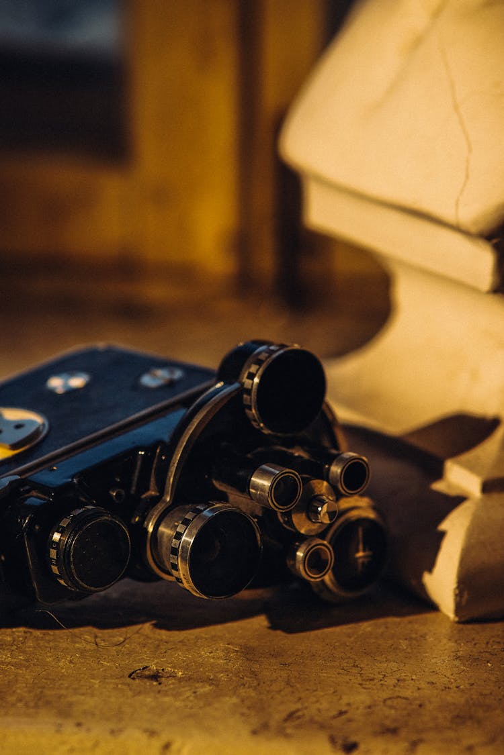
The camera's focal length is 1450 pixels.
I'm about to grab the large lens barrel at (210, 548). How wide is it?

3.1 centimetres

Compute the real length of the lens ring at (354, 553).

3.7 centimetres

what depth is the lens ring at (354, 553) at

50.3 centimetres

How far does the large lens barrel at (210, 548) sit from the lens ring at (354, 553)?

6.1 centimetres

